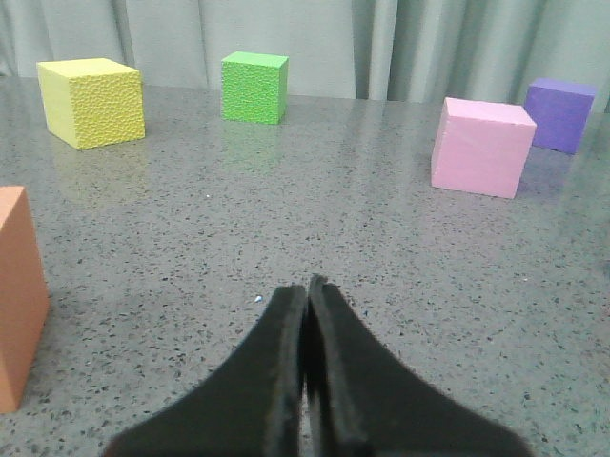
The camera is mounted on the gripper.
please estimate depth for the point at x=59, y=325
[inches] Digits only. 8
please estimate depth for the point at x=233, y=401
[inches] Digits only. 3
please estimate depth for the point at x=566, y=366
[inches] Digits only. 8
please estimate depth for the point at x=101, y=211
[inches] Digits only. 12
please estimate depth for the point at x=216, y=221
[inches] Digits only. 12
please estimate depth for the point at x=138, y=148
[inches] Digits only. 16
